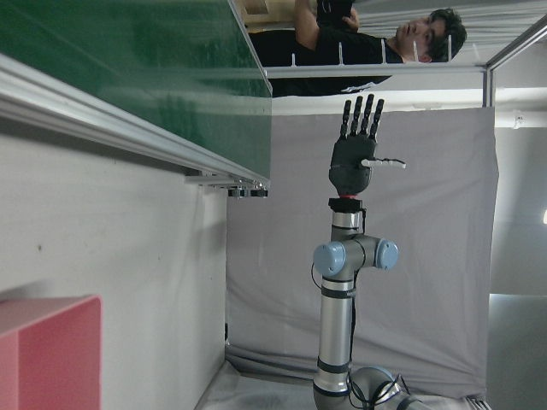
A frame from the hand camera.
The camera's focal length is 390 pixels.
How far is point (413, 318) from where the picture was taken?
approximately 139.2 cm

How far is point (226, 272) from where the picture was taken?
approximately 150.5 cm

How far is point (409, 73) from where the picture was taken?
approximately 140.5 cm

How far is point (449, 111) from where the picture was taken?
approximately 138.1 cm

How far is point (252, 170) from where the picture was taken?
approximately 88.6 cm

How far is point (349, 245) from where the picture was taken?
approximately 95.7 cm

